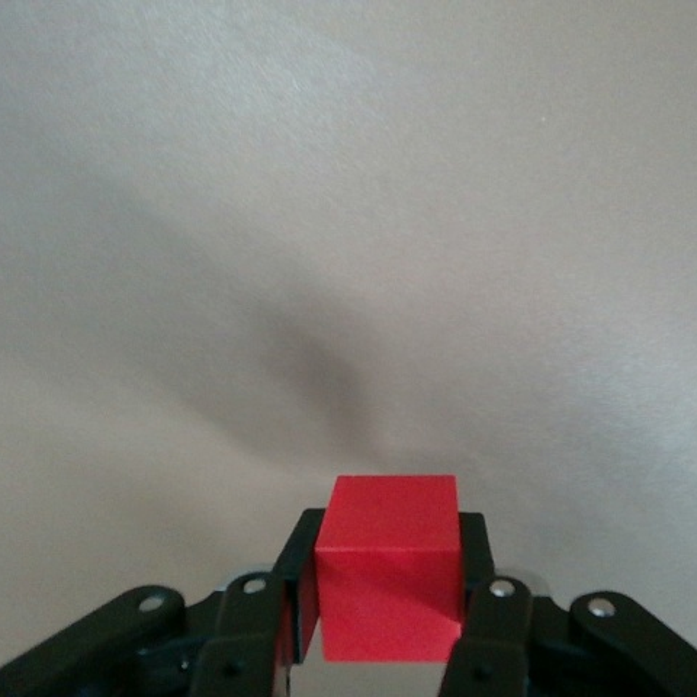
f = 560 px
I'd like to know the width of the red cube. Use cm. 3.4 cm
Tell me the distance from the camera to the red cube. Use cm. 13.2 cm
